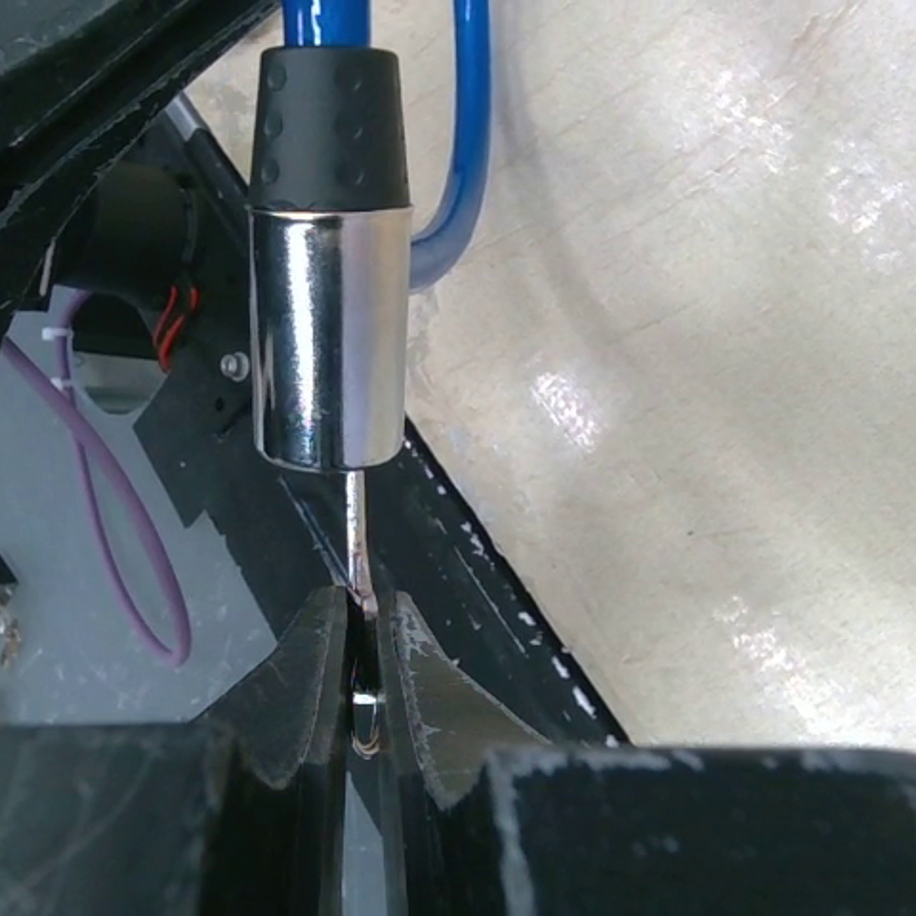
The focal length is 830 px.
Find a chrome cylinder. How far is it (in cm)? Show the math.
Position in the image: (329, 256)
Edge pixels: (332, 214), (332, 470)
Size in the image = 470 - 214 = 256 px
Physical size ≈ 3.7 cm
Distance from the camera = focal length · physical size / size in the image = 830 · 3.7 / 256 = 12.0 cm
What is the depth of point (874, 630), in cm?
23.6
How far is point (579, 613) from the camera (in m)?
0.29
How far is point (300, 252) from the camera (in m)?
0.11
